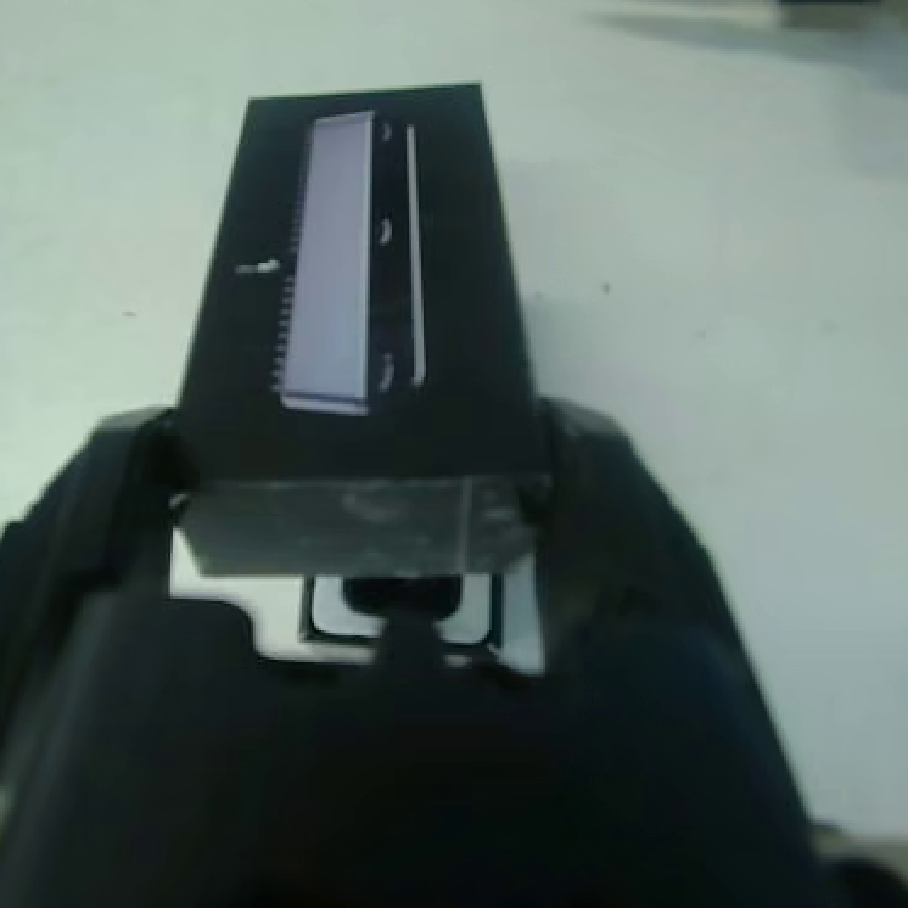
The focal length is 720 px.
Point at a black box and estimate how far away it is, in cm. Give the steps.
Pixel: (359, 419)
Edges: (190, 348), (520, 325)
Size in the image = √((520 - 190)² + (348 - 325)²) = 331 px
Real size ≈ 5.3 cm
Depth = focal length · real size / size in the image = 720 · 5.3 / 331 = 11.5 cm
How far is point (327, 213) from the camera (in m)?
0.135
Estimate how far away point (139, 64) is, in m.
0.259
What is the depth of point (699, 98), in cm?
24.1
